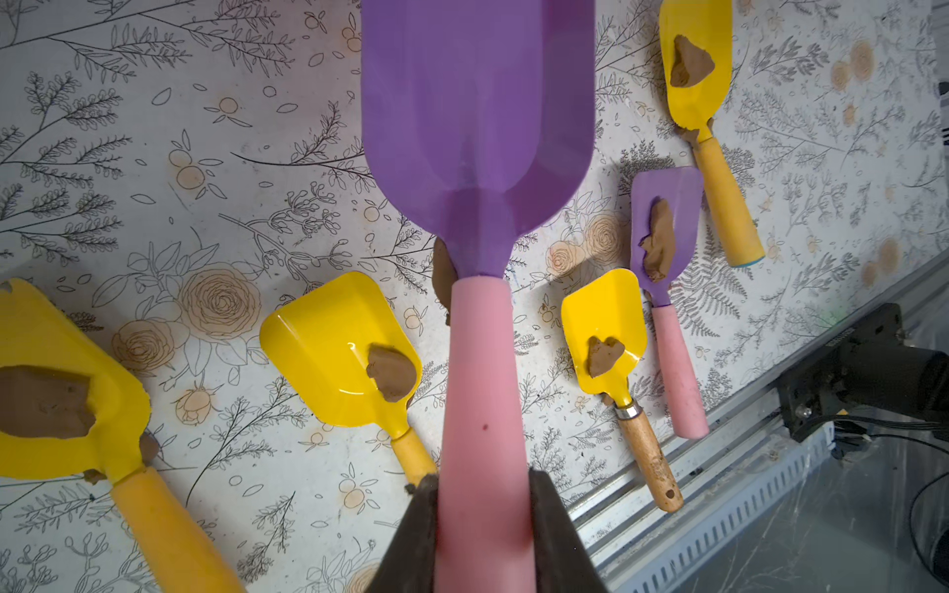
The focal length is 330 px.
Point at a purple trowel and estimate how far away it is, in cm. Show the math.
Pixel: (673, 186)
Edge pixels: (665, 169), (671, 418)
Size in the image = sqrt((671 - 665)**2 + (418 - 169)**2) = 249 px
True size ~ 18.8 cm
Depth = focal length * true size / size in the image = 330 * 18.8 / 249 = 24.9 cm
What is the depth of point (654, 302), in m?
0.276
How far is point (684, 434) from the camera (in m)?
0.271
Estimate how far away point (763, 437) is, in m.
0.344
